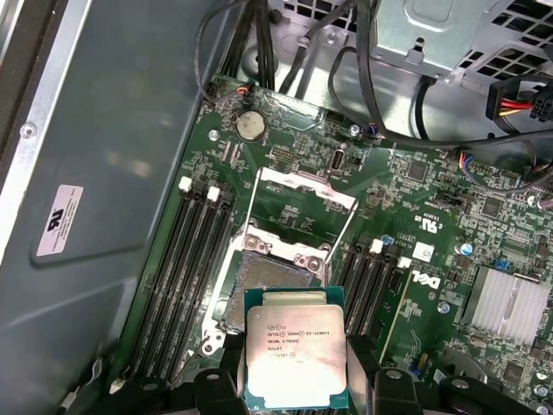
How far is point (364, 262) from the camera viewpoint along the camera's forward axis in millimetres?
242

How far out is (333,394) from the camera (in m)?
0.142

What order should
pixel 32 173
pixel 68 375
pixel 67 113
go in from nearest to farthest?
1. pixel 32 173
2. pixel 67 113
3. pixel 68 375

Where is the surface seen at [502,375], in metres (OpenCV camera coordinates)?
(0.160, 0.119, 0.241)

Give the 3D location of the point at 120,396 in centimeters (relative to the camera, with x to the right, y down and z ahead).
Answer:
(-4.3, 5.2, 9.5)

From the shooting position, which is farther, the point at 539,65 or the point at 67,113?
the point at 539,65

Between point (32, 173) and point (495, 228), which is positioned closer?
point (32, 173)

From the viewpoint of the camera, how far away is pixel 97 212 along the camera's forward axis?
168mm

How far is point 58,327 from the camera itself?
0.171 meters

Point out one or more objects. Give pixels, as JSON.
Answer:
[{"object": "cpu cover", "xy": [297, 181]}]

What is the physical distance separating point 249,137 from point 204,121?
0.036 m

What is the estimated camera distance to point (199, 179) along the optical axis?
25.1 cm

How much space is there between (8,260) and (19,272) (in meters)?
0.010

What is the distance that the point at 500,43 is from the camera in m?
0.215

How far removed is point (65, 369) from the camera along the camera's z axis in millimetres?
195

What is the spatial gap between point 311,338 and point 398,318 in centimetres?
12.5

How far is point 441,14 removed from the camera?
168mm
